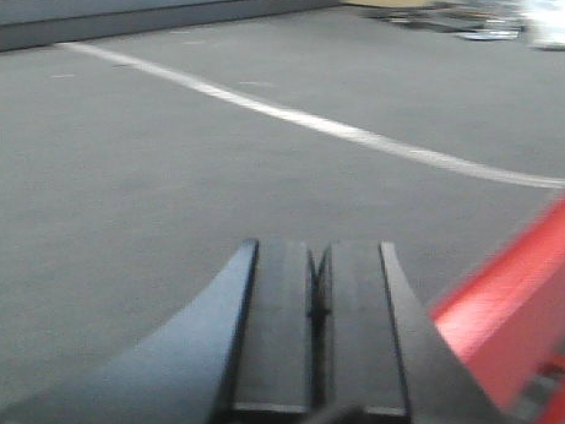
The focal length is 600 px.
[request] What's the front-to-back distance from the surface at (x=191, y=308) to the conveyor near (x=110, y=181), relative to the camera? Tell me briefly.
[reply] It's 0.396 m farther away.
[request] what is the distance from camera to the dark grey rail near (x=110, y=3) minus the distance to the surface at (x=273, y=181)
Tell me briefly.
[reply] The dark grey rail near (x=110, y=3) sits 0.426 m further back.
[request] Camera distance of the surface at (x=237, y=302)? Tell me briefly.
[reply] Roughly 0.102 m from the viewpoint.
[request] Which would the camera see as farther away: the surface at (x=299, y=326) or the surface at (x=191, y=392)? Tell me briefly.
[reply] The surface at (x=299, y=326) lies farther out.
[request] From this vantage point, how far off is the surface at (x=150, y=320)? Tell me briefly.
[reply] It's about 0.341 m away.
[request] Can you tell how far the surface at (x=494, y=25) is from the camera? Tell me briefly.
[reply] About 1.169 m from the camera.
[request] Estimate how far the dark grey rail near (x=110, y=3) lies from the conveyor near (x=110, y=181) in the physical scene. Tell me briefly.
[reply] I'd say 0.539 m.
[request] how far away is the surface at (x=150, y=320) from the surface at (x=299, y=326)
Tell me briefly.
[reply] That's roughly 0.257 m.
